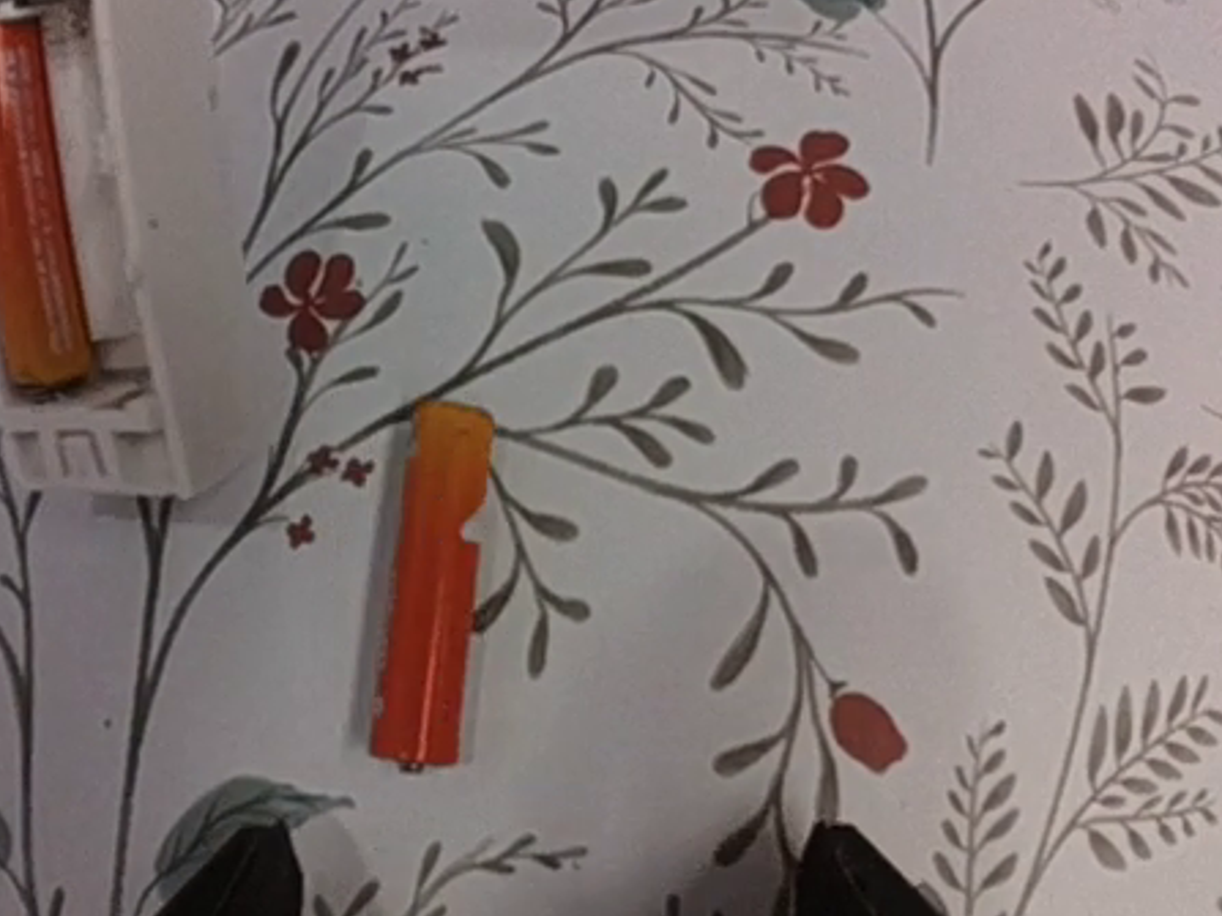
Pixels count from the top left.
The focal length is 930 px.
### Give the true size of the orange-red battery located at (422, 687) along its longest axis.
Roughly 1.7 inches.

